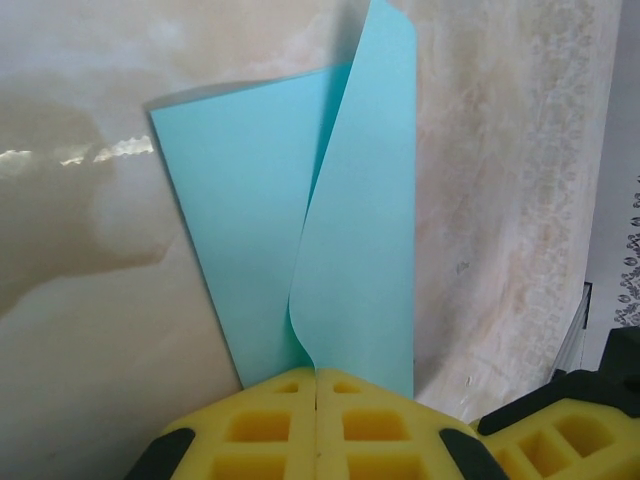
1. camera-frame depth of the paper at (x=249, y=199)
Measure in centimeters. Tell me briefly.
I'd say 7.5 cm.
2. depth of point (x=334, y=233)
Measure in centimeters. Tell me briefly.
I'd say 9.4 cm.
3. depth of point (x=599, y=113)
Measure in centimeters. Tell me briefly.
I'd say 41.2 cm.
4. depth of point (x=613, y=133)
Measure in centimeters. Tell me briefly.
I'd say 51.8 cm.
